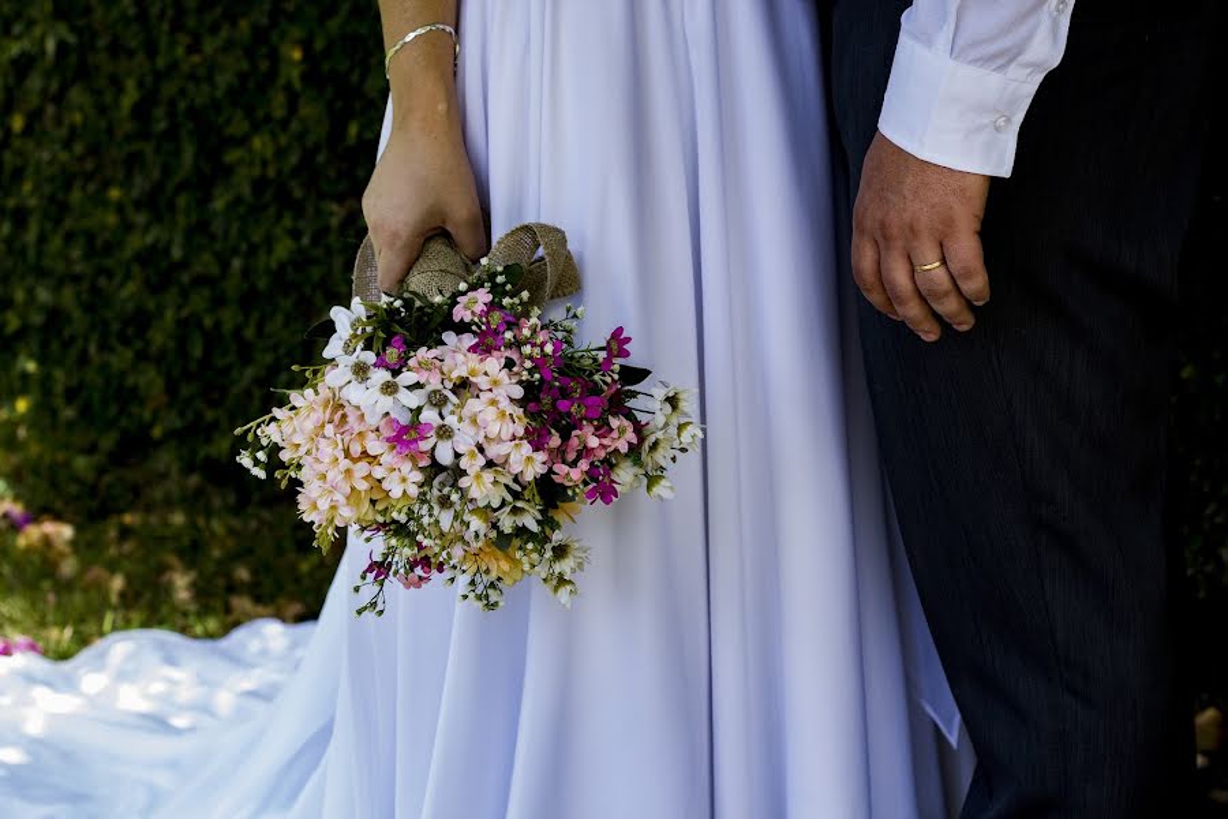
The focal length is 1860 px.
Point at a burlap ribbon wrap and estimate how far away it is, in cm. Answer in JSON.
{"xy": [457, 268], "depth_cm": 137.5}
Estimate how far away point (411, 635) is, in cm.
145.5
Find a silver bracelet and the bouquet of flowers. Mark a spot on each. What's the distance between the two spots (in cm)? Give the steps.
Silver bracelet: pixel (415, 37), depth ≈ 143.4 cm
Bouquet of flowers: pixel (468, 434), depth ≈ 121.3 cm
Gap across the image ≈ 30.9 cm
Depth gap = 143.4 - 121.3 = 22.1 cm
Total distance = √(gap across the image² + depth gap²) = √(30.9² + 22.1²) = 38.0 cm
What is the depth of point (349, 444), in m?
1.234
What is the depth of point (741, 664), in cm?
137.4
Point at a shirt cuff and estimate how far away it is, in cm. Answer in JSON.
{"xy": [953, 111], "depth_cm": 116.5}
